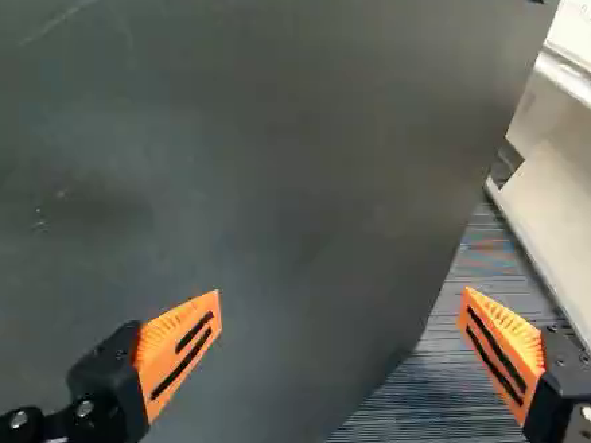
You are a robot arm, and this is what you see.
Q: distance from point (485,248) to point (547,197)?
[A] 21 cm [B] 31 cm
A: [B] 31 cm
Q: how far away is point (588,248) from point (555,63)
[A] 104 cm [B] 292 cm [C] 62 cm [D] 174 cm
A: [C] 62 cm
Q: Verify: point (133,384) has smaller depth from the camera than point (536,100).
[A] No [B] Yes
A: [B] Yes
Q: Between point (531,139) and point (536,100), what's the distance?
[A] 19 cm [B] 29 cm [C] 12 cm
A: [A] 19 cm
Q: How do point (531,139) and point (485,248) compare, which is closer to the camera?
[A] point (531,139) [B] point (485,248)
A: [B] point (485,248)
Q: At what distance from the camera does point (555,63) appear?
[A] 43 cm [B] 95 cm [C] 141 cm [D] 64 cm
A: [B] 95 cm
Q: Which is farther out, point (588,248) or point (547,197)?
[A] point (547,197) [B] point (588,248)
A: [A] point (547,197)
